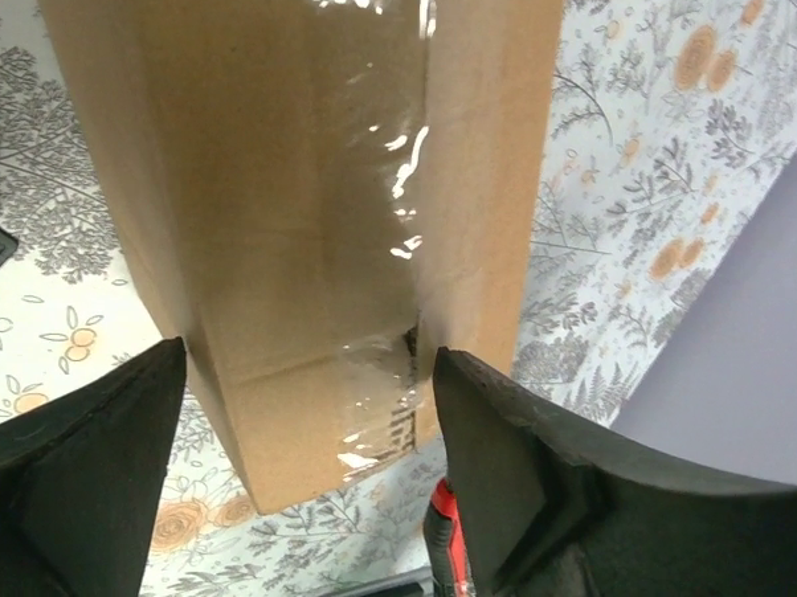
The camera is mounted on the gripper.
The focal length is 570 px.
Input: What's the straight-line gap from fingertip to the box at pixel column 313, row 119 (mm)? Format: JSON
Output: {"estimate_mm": 70}
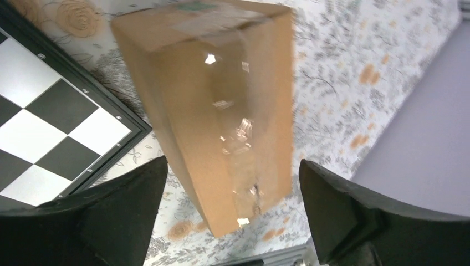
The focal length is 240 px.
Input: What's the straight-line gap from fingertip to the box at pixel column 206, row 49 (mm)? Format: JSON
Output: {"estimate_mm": 70}
